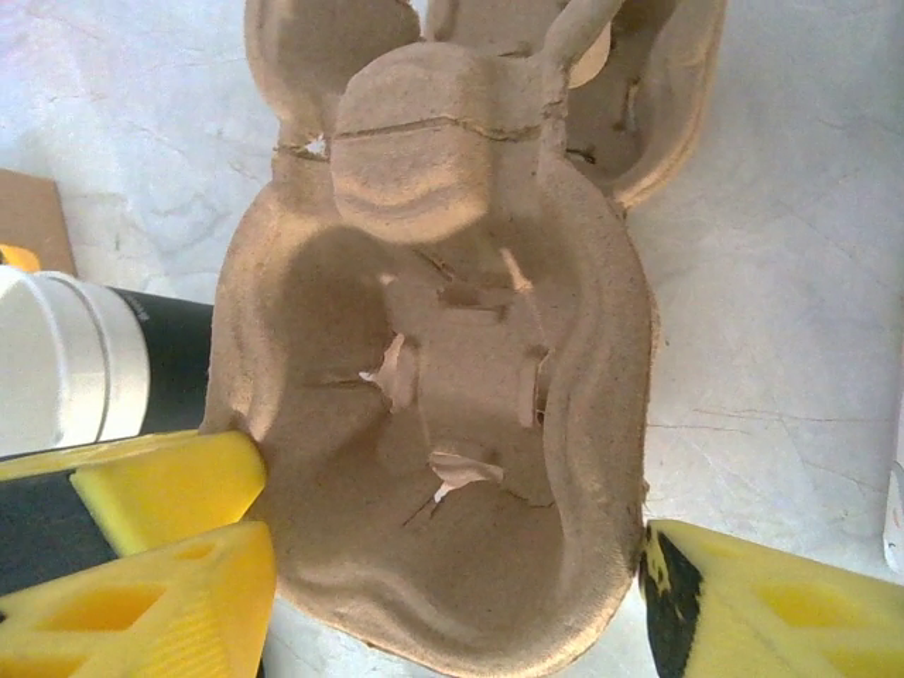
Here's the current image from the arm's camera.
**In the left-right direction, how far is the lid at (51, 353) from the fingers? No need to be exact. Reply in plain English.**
That's 140 mm to the left.

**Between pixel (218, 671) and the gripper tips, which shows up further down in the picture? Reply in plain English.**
Pixel (218, 671) is further down in the picture.

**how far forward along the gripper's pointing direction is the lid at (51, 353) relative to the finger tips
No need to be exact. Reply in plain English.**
I'd say 102 mm.

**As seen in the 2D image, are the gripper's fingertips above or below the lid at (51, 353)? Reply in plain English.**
In the 2D image, the gripper's fingertips are below the lid at (51, 353).

